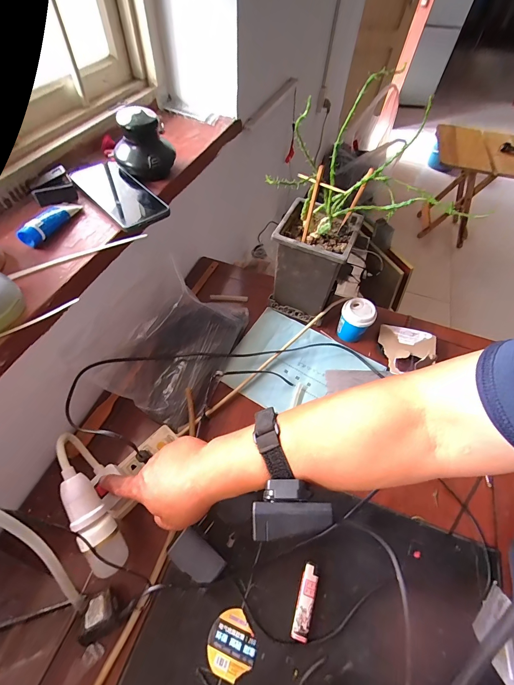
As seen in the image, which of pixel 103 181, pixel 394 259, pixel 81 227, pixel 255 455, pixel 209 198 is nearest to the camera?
pixel 255 455

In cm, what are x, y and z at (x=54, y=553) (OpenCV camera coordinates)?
(-20.4, 21.2, 30.1)

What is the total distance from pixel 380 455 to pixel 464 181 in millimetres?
1643

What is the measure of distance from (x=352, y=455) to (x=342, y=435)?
0.061ft

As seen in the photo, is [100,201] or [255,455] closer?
[255,455]

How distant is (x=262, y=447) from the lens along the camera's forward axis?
283 millimetres

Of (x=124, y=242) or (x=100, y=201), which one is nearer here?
(x=124, y=242)

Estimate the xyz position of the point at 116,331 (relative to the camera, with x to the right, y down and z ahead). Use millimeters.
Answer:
(-226, -19, 484)

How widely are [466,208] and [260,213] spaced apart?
109.0 centimetres

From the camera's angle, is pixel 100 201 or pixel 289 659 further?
pixel 100 201

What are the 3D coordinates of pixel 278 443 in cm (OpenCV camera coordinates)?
(2.0, 9.4, 27.8)

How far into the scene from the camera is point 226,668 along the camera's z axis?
1.102ft

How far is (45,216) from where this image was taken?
15.61 inches

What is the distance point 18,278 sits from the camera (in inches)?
14.27

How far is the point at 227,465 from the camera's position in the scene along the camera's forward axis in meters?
0.290

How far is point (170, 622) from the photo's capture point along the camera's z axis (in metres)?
0.357

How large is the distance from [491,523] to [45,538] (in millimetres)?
542

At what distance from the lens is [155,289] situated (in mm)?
520

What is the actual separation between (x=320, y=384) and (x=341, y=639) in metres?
0.329

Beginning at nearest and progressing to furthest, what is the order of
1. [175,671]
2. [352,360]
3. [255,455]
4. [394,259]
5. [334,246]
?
[255,455] < [175,671] < [334,246] < [352,360] < [394,259]

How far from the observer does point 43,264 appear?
1.238ft

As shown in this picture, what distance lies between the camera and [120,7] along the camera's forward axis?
0.533 metres

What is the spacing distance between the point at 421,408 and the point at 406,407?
10 mm
